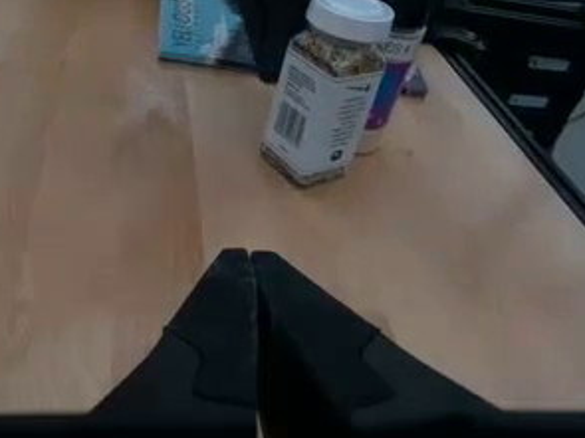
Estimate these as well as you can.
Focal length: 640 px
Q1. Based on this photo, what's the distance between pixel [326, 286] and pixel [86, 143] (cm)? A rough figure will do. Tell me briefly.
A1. Looks like 16 centimetres.

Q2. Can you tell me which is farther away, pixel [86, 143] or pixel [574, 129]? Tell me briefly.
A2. Probably pixel [574, 129].

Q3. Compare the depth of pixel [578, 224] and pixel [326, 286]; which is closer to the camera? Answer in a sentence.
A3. That's pixel [326, 286].

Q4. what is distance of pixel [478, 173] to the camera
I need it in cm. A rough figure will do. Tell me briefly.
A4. About 45 centimetres.

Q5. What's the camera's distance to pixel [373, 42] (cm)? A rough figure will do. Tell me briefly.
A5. About 34 centimetres.

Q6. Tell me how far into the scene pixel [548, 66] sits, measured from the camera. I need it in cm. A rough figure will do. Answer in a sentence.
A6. It's roughly 73 centimetres from the lens.

